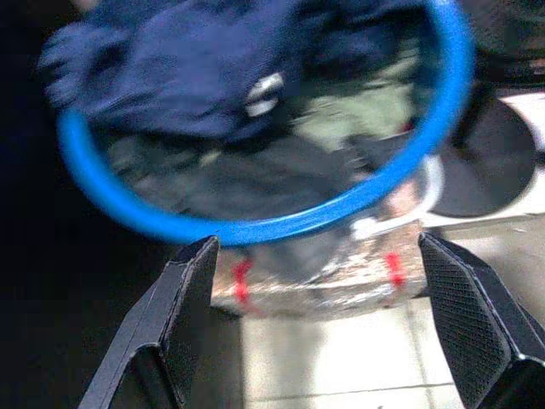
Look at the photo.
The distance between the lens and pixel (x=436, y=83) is 26.0 centimetres.
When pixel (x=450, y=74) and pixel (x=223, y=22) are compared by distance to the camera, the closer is pixel (x=450, y=74).
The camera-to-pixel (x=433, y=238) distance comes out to 10.5 centimetres.
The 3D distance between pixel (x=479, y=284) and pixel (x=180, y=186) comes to 21.6 centimetres.
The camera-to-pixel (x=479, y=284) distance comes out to 8.0 centimetres.
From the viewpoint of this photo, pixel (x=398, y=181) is 21.3 centimetres away.
